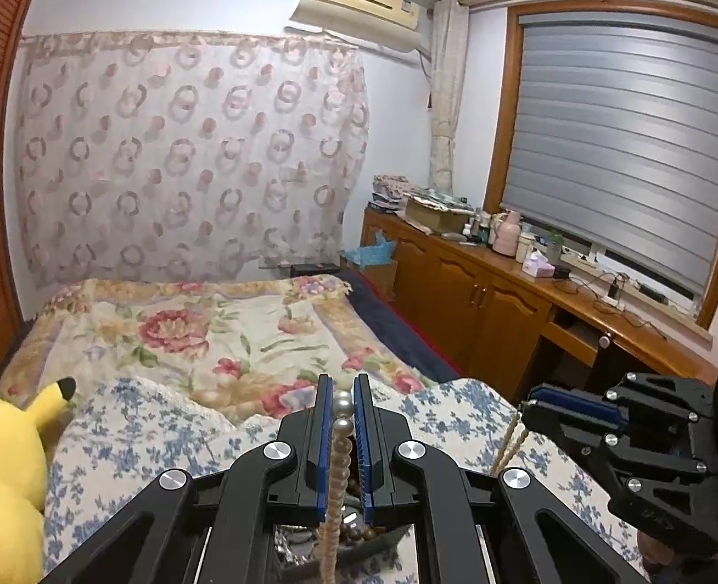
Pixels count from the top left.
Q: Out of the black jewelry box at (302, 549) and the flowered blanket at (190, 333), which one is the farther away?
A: Given the black jewelry box at (302, 549) and the flowered blanket at (190, 333), the farther one from the lens is the flowered blanket.
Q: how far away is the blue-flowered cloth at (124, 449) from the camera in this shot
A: The range from the camera to the blue-flowered cloth at (124, 449) is 0.305 meters.
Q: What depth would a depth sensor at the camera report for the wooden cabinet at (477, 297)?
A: The wooden cabinet at (477, 297) lies at roughly 1.598 meters from the camera.
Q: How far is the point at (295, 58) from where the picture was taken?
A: The image puts the point at (295, 58) at a depth of 1.705 meters.
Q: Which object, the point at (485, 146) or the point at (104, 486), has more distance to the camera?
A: Measured from the camera, the farther of the point at (485, 146) and the point at (104, 486) is the point at (485, 146).
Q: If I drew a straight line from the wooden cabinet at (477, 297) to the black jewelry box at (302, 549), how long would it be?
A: A straight line from the wooden cabinet at (477, 297) to the black jewelry box at (302, 549) would be 1.504 meters long.
